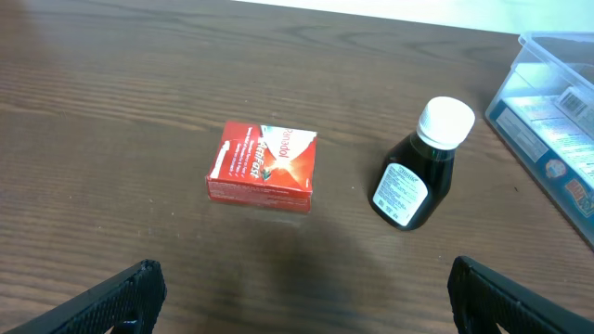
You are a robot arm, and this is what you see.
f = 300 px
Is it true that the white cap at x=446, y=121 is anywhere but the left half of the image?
Yes.
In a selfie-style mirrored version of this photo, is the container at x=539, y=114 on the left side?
Yes.
